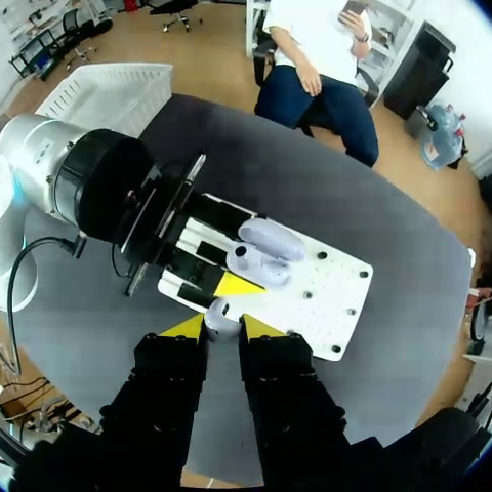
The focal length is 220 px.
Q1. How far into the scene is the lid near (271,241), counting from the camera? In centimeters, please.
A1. That's 14.0 cm.

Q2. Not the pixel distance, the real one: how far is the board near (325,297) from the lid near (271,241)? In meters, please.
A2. Close to 0.202 m.

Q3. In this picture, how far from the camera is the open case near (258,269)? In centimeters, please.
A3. 14.7 cm.

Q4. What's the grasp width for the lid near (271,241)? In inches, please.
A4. About 0.8 in.

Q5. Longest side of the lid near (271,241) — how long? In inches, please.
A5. Around 1.9 in long.

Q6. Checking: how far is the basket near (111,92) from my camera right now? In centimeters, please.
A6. Somewhere near 39.0 cm.

